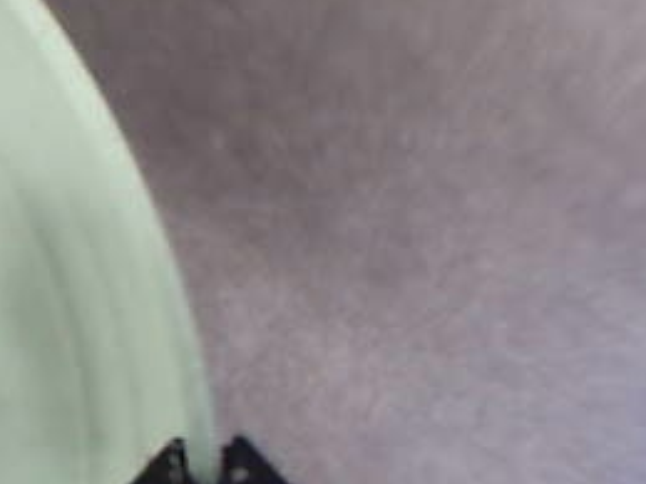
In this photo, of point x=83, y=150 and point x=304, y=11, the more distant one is point x=304, y=11.
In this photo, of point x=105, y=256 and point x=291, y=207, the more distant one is point x=291, y=207.
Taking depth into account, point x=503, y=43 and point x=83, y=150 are 12 centimeters apart.
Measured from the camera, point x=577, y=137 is 24 centimeters away.
